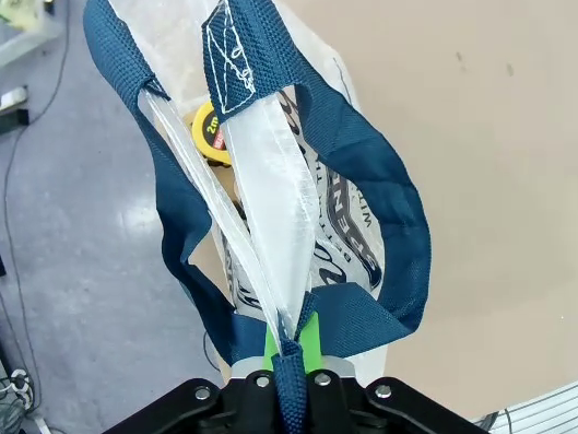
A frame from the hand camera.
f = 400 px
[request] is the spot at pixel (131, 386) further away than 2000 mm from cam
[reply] Nope
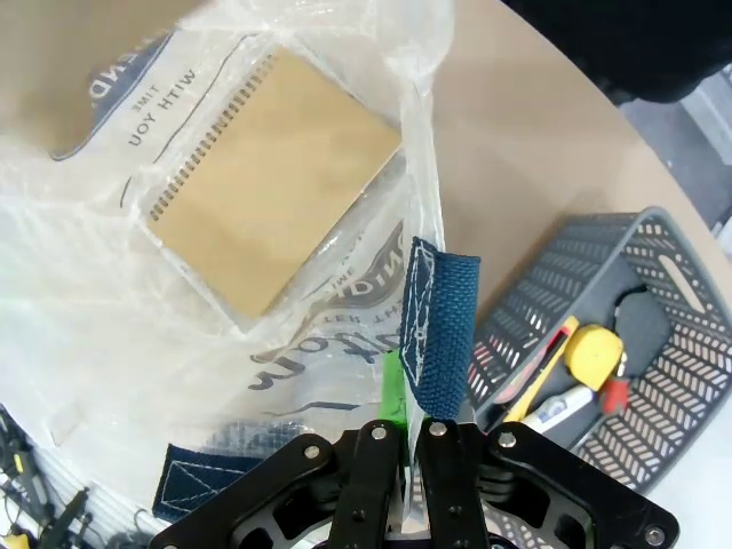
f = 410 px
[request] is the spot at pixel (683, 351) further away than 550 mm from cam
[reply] Nope
